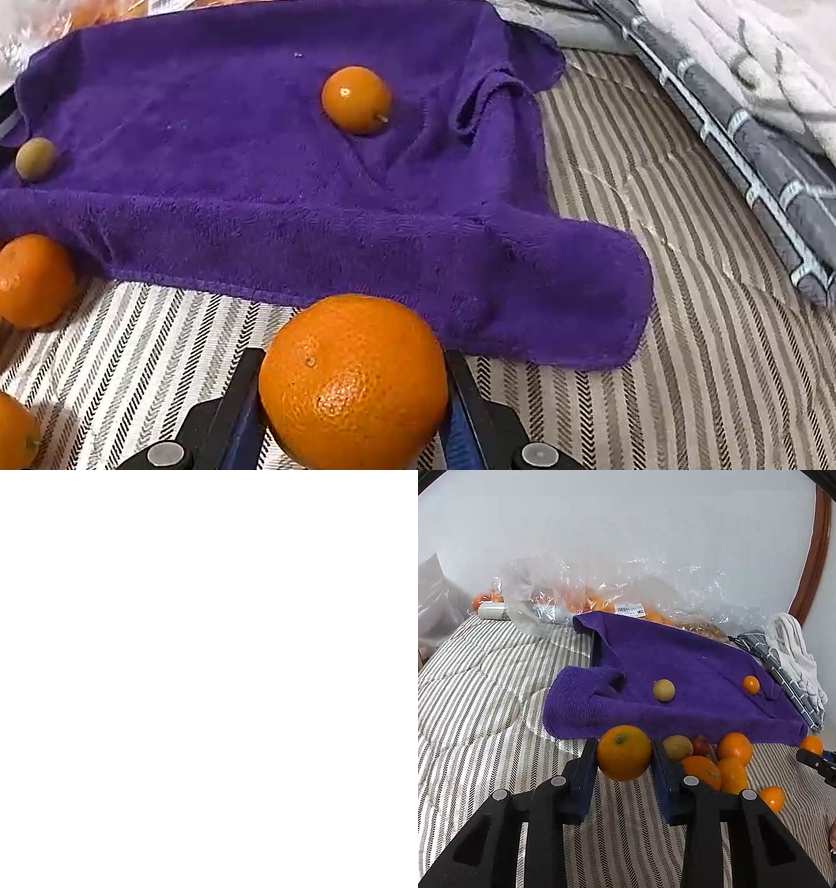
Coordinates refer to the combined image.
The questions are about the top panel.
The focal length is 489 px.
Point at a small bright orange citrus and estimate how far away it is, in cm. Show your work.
Location: (357, 98)
Opposite edges: (333, 124), (379, 78)
Size in the image = sqrt((379 - 333)^2 + (124 - 78)^2) = 65 px
True size: about 3.0 cm
Depth = focal length * true size / size in the image = 489 * 3.0 / 65 = 22.6 cm
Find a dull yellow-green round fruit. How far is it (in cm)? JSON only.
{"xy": [35, 158], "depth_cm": 22.9}
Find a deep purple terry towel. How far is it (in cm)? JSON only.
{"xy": [264, 175], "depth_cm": 21.2}
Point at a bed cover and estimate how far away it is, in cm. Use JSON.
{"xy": [699, 452], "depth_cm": 10.9}
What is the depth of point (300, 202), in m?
0.197
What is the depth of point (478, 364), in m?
0.144
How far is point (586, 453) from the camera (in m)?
0.118
